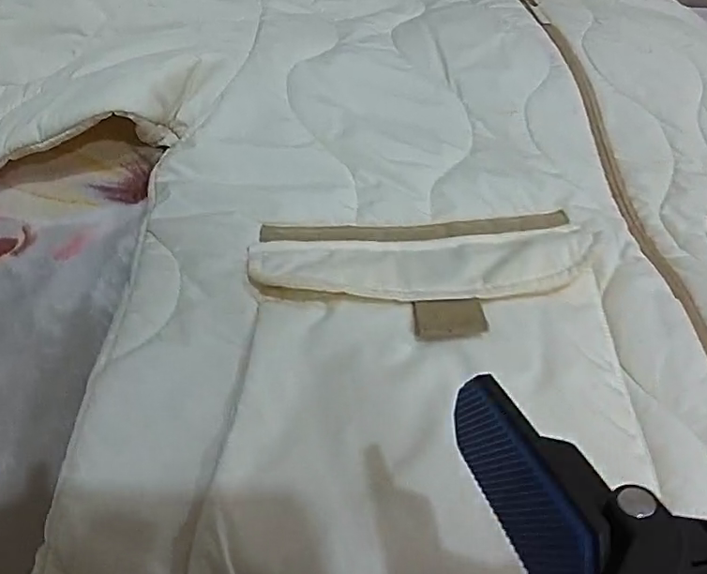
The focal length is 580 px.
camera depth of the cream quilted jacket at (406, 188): 28 cm
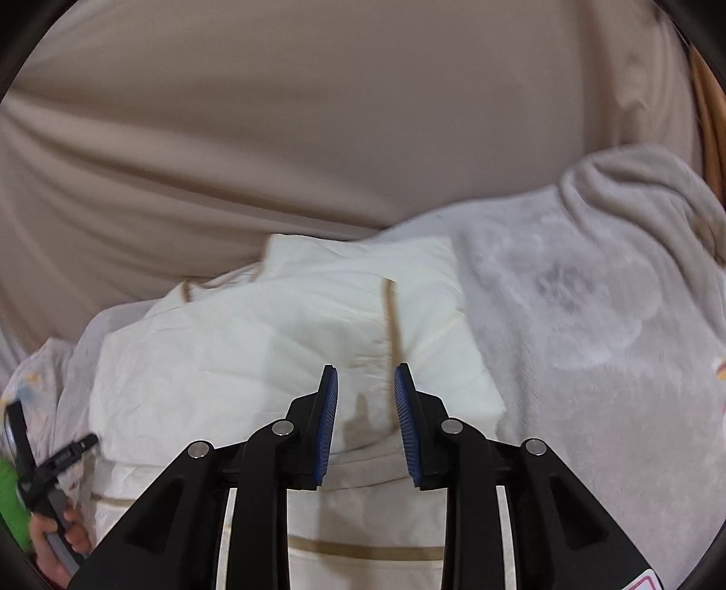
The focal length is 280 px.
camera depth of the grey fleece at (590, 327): 17 cm
